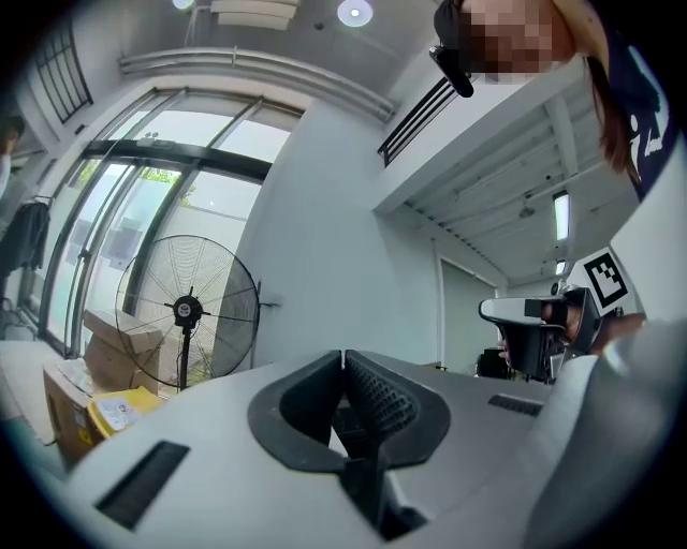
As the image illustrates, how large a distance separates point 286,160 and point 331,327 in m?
1.835

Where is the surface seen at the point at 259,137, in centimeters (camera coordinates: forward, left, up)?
(194.0, 129.5, 209.7)

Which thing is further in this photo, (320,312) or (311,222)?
(311,222)

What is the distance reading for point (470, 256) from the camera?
2.996 meters

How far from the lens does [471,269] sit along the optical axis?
3.176 m

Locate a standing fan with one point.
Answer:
(187, 312)

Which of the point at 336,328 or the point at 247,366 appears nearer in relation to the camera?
the point at 247,366

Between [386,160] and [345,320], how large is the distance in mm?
2495

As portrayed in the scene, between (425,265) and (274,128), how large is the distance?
3379 mm

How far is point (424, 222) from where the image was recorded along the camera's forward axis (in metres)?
2.349

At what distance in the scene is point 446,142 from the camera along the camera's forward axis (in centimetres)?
102.6

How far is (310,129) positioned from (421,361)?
3.537 m

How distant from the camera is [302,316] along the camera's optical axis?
1.270 metres

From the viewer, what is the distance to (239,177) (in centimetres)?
167.7

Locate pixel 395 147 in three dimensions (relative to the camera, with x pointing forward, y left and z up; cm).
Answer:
(217.0, -85.8, 200.7)

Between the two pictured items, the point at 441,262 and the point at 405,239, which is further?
the point at 441,262

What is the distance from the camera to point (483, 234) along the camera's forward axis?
246.9cm

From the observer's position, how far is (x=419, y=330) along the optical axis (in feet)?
6.173
